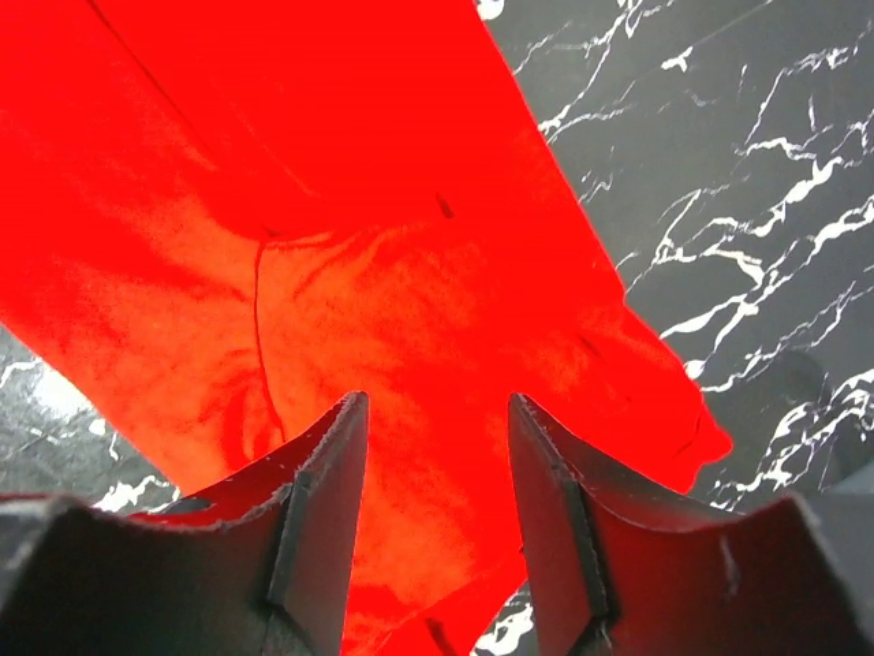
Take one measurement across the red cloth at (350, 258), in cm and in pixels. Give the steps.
Physical size ~ 22.9 cm
Opposite edges: (99, 407), (544, 145)
Size in pixels = sqrt((544 - 99)**2 + (407 - 145)**2) = 516 px
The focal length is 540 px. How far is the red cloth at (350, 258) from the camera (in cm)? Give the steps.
Distance from the camera = focal length * physical size / size in pixels = 540 * 22.9 / 516 = 24.0 cm
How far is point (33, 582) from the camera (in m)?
0.03
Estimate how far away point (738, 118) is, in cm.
25.9
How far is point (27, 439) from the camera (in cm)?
23.2
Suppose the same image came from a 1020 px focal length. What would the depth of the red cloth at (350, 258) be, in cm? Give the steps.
Distance from the camera = focal length * physical size / size in pixels = 1020 * 22.9 / 516 = 45.3 cm
